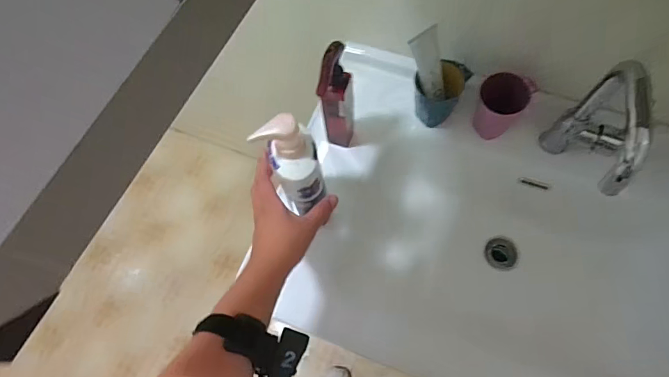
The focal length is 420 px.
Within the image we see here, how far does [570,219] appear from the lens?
725 mm

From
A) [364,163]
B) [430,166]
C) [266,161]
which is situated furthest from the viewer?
[430,166]

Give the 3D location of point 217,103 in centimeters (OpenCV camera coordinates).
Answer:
(-42.0, -30.3, 149.5)

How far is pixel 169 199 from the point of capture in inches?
60.95

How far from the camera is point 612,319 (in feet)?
2.29

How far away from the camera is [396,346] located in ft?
2.80

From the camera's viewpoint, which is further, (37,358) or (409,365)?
(37,358)

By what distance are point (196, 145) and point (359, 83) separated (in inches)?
36.21

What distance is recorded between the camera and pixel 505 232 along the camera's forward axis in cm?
79.5

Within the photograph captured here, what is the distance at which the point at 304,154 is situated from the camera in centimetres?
49.3

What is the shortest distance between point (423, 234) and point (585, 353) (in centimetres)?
34.4

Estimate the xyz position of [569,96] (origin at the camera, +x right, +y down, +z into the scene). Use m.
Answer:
(0.390, -0.153, 0.691)

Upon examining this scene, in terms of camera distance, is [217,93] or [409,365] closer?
[409,365]

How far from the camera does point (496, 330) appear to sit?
807mm

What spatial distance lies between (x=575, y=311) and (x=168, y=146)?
1.35m

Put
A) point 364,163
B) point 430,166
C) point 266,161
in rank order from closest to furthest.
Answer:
1. point 266,161
2. point 364,163
3. point 430,166

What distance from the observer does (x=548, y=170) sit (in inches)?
28.83

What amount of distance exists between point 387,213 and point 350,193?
0.09 metres

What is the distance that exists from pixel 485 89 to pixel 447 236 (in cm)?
32.4

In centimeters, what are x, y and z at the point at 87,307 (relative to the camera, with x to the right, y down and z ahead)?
(-86.8, 41.9, 146.5)

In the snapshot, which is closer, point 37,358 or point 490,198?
point 490,198

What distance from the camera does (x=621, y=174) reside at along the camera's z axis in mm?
468

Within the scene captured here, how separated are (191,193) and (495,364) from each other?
1.17 metres
